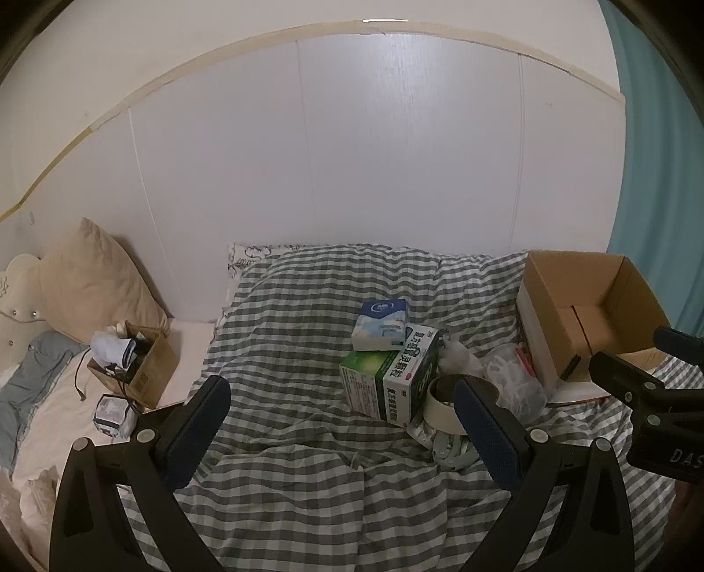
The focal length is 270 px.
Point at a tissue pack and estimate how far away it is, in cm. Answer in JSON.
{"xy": [379, 328], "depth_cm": 25.5}
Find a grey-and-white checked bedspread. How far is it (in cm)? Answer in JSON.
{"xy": [302, 483], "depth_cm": 19.2}
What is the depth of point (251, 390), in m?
0.304
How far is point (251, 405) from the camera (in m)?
0.286
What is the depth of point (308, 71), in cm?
31.4
